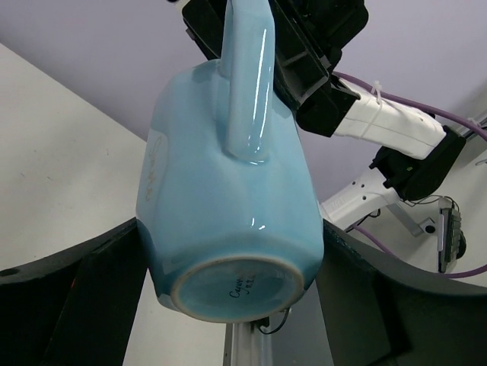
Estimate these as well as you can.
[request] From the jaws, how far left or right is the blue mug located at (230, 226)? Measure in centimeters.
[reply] 0.3 cm to the right.
